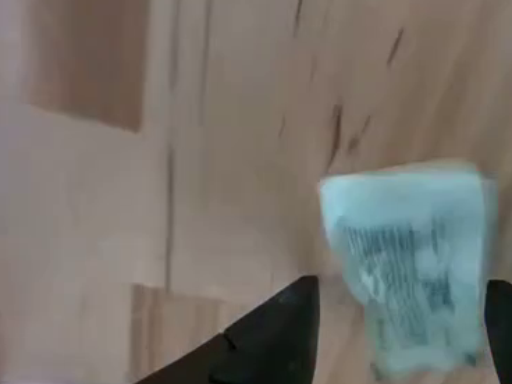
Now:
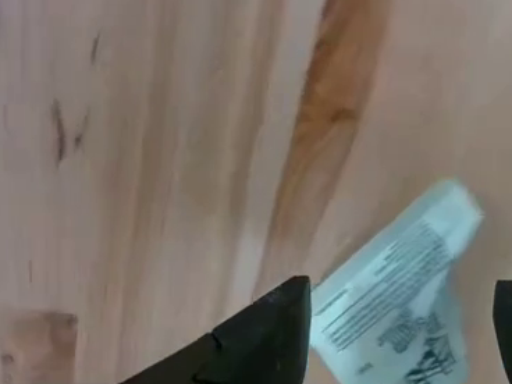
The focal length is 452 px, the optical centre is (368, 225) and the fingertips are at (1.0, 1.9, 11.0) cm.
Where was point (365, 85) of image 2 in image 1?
out of view
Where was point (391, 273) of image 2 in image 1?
out of view
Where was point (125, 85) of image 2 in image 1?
[420, 87]
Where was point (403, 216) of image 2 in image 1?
out of view
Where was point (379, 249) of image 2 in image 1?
out of view
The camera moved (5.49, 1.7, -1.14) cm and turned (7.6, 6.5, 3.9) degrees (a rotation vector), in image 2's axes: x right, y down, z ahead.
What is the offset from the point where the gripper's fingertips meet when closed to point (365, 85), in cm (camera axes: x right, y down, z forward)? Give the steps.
Same point in image 1: out of view, so can't triangulate
Depth by eye ~ 11.4 cm
Right of the camera = (x - centre x) * depth / focal length = (365 - 368) * 11.4 / 452 = -0.1 cm
Down from the camera = (y - centre y) * depth / focal length = (85 - 225) * 11.4 / 452 = -3.5 cm
From the fingertips = (right, down, depth) - fingertips = (-0.1, -3.5, 11.4) - (1.0, 1.9, 11.0) = (-1.1, -5.4, 0.4) cm
Between the fingers? no
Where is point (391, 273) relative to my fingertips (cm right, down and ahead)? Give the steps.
Same point in image 1: out of view, so can't triangulate
Depth by eye ~ 12.6 cm
Right of the camera = (x - centre x) * depth / focal length = (391 - 368) * 12.6 / 452 = 0.6 cm
Down from the camera = (y - centre y) * depth / focal length = (273 - 225) * 12.6 / 452 = 1.3 cm
From the fingertips = (right, down, depth) - fingertips = (0.6, 1.3, 12.6) - (1.0, 1.9, 11.0) = (-0.4, -0.6, 1.6) cm
Between the fingers? no
